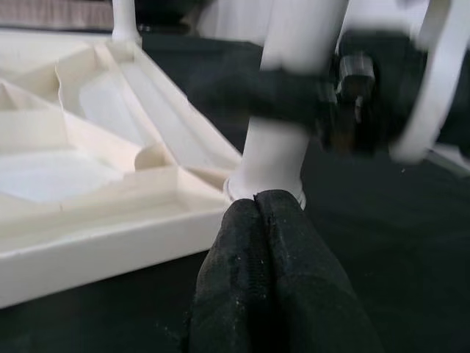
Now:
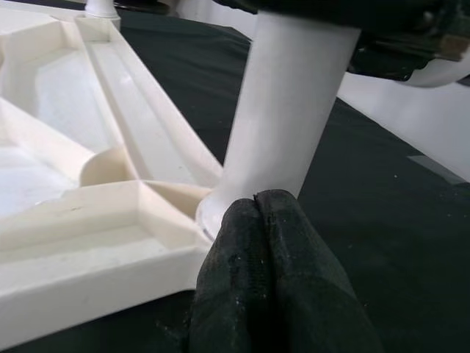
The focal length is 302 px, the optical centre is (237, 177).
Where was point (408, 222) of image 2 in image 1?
[414, 210]
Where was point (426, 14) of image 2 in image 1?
moved
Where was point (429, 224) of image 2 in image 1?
[435, 211]
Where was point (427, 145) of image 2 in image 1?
hidden
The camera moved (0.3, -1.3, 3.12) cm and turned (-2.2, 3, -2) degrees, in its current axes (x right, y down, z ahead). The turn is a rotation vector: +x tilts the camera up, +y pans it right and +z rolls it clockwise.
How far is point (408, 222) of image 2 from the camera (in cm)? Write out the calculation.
Match in image 1: (414, 210)
Lens distortion: small
Without the rotation = (414, 210) rotated by (2.2, -3, 2) degrees = (392, 203)
Parallax in y = 203 - 222 = -19 px
Pixels from centre = 203 - 177 = 26 px
Depth = (focal length * move down - pixels from centre * move ahead) / parallax = (302 * (-1.3) - 26 * 3.12) / (-19) = (-392.6 - 81.12) / (-19) = -473.72 / (-19) = 24.9 cm
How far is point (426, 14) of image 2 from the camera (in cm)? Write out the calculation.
Match in image 1: it moved, so can't triangulate
Depth ≈ 6.9 cm
